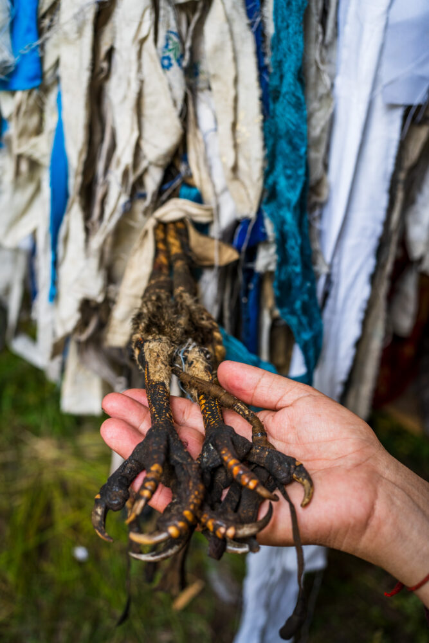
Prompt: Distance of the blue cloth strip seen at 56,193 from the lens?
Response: 17.5 in

